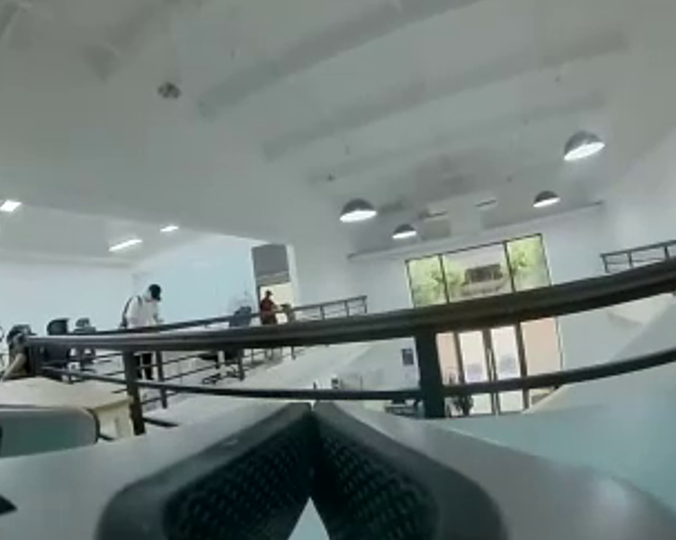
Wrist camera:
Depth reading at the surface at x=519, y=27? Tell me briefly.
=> From the viewpoint of this photo, the surface at x=519, y=27 is 3.02 m away.
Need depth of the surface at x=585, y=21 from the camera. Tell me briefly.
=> The distance from the camera to the surface at x=585, y=21 is 2.80 m.
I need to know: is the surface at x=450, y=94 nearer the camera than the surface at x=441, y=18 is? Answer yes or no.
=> No.
